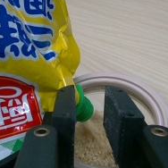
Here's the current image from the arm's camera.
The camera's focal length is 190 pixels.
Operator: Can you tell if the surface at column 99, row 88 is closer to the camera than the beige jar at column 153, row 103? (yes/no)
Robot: No.
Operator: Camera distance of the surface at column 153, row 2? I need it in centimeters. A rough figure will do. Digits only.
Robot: 44
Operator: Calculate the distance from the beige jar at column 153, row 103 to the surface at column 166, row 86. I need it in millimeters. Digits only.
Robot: 150
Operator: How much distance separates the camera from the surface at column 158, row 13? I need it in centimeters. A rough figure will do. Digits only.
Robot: 40
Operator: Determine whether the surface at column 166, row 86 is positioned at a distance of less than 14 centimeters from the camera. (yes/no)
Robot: No.
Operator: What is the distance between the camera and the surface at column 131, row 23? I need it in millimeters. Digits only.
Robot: 381
